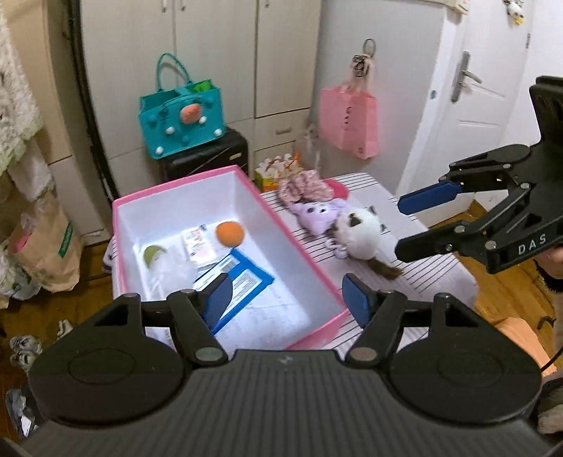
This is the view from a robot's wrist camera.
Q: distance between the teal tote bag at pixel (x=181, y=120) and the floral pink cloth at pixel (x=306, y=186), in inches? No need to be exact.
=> roughly 22 inches
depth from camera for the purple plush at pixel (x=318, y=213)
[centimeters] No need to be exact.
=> roughly 44 centimeters
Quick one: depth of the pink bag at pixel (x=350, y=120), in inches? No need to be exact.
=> roughly 40 inches
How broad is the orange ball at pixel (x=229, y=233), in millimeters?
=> roughly 46 millimeters
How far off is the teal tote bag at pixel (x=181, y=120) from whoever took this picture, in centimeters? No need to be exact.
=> roughly 76 centimeters
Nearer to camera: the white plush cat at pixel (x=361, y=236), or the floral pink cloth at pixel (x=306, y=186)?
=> the white plush cat
